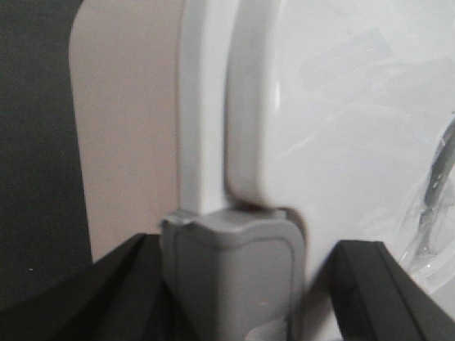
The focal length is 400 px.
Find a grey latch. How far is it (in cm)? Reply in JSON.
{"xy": [233, 271], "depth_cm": 8.5}
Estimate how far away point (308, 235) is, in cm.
10.2
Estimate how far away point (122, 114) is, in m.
0.105
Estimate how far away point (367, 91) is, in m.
0.101
